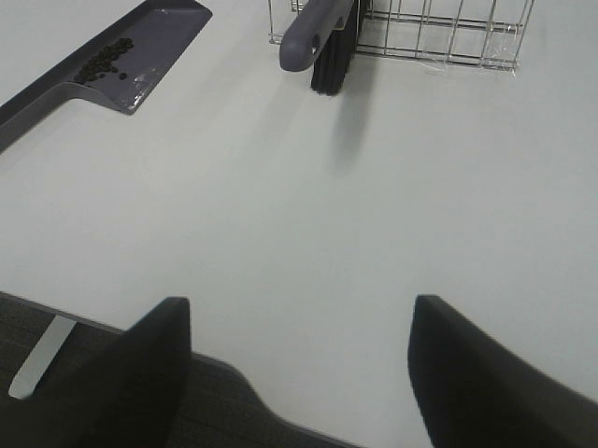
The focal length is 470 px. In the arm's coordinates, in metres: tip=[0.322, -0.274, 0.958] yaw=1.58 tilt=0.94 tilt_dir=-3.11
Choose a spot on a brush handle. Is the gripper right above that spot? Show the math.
Brush handle: at (306, 36)
Going straight down, the gripper lands at: (303, 443)
Gap right in the picture: about 0.007 m
Gap up in the picture: about 0.272 m
Picture right, in the arm's axes = (cos(yaw), sin(yaw)) = (cos(1.58), sin(1.58)) = (-0.009, 1.000)
Picture up, in the arm's axes = (-sin(yaw), cos(yaw)) = (-1.000, -0.009)
Move = gap right * picture right + gap up * picture up = 0.007 * (-0.009, 1.000) + 0.272 * (-1.000, -0.009) = (-0.272, 0.005) m
New position = tip + move = (0.322, -0.274) + (-0.272, 0.005) = (0.050, -0.269) m
Length of the move = sqrt((-0.272)^2 + 0.005^2) = 0.272 m
Lined up (within 0.02 m)? 0.272 >= 0.02, so no
